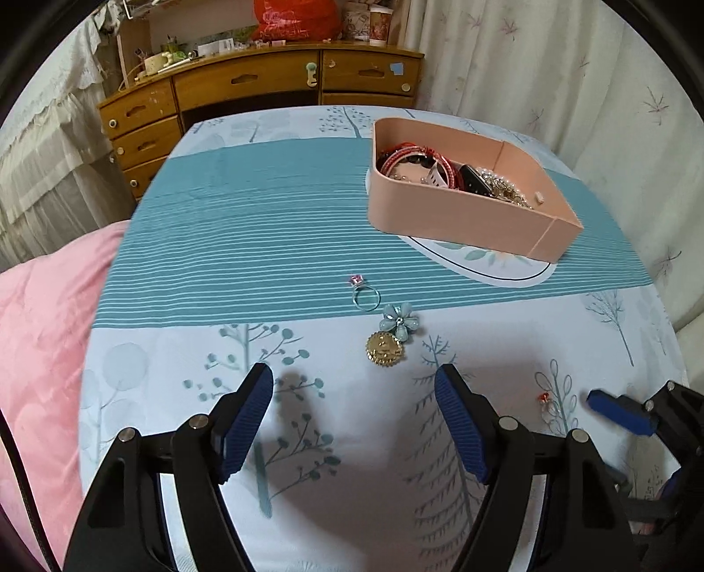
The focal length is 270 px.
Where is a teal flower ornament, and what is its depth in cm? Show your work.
Location: (399, 322)
Endpoints: (383, 309), (416, 329)
Size in the image = √((416 - 383)² + (329 - 309)²) = 39 px
Real size ≈ 2.1 cm
Distance from the camera = focal length · real size / size in the image = 270 · 2.1 / 39 = 14.5 cm
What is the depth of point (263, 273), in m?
0.168
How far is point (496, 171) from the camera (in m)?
0.254
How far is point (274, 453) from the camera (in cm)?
11.3
